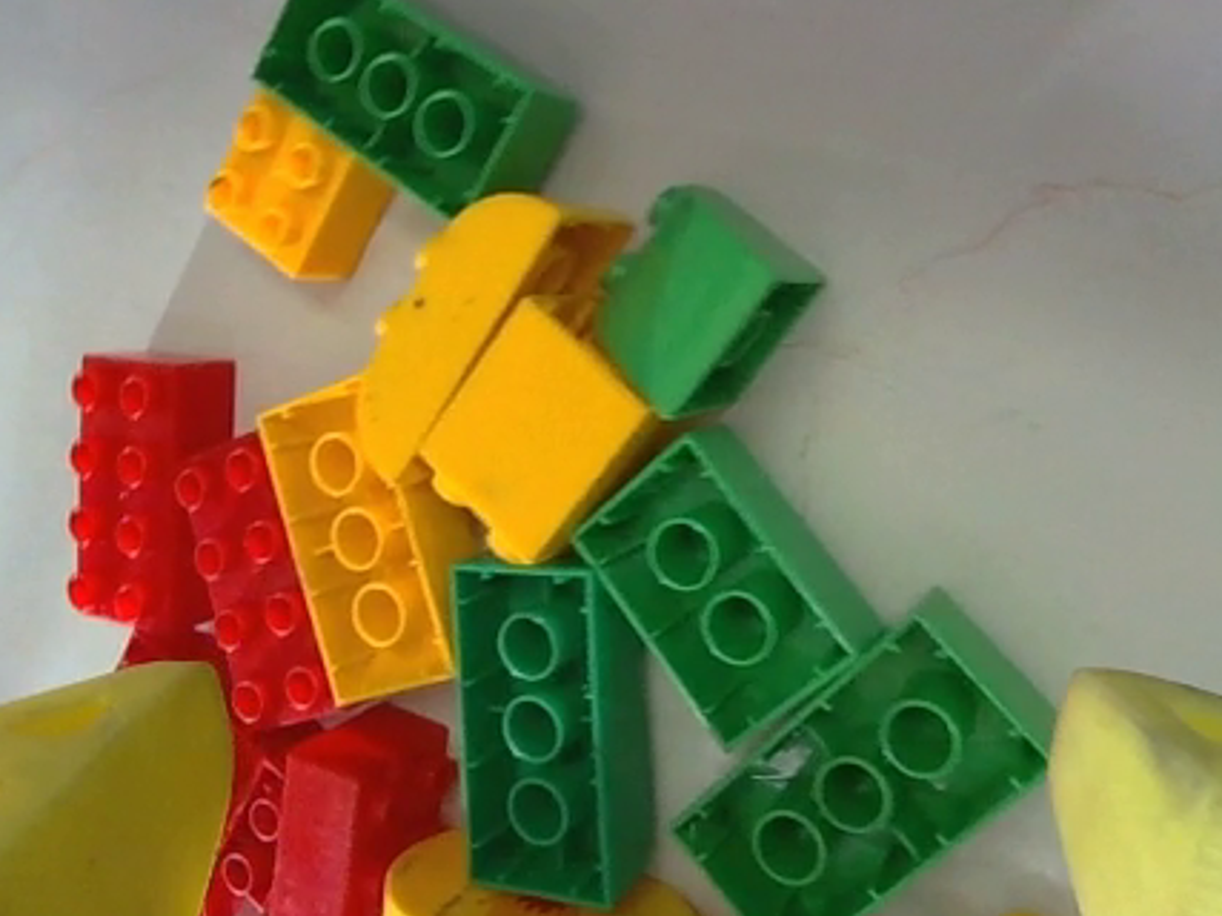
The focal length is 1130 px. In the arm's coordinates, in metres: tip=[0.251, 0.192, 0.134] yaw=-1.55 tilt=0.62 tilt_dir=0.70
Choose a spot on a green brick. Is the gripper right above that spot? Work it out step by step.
Green brick: pixel (413, 75)
Where the gripper would land: (914, 504)
Gap right in the image: about -0.094 m
Gap up in the image: about 0.082 m
Image right, in the arm's axes = (cos(yaw), sin(yaw)) = (cos(-1.55), sin(-1.55)) = (0.021, -1.000)
Image up, in the arm's axes = (-sin(yaw), cos(yaw)) = (1.000, 0.021)
Move = gap right * image right + gap up * image up = -0.094 * (0.021, -1.000) + 0.082 * (1.000, 0.021) = (0.080, 0.096) m
New position = tip + move = (0.251, 0.192) + (0.080, 0.096) = (0.331, 0.288) m
Distance to move = sqrt(0.080^2 + 0.096^2) = 0.125 m
Lined up (within 0.02 m)? 0.125 >= 0.02, so no
